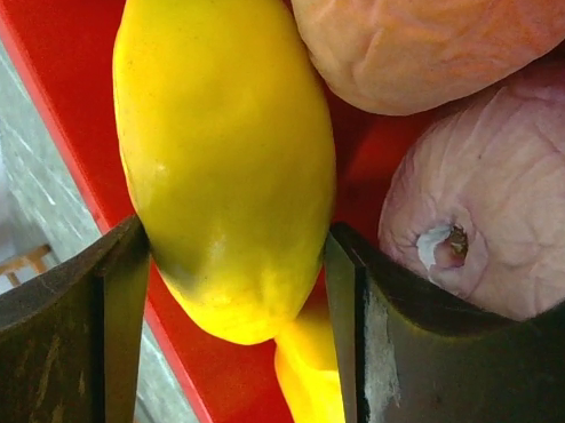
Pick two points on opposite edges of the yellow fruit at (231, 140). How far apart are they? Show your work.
Physical span ≈ 4.9 cm
Edges: (122, 159), (331, 124)
Span in the image = √((331 − 122)² + (159 − 124)²) = 212 px
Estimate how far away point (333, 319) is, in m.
0.127
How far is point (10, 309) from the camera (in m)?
0.080
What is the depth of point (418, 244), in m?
0.102
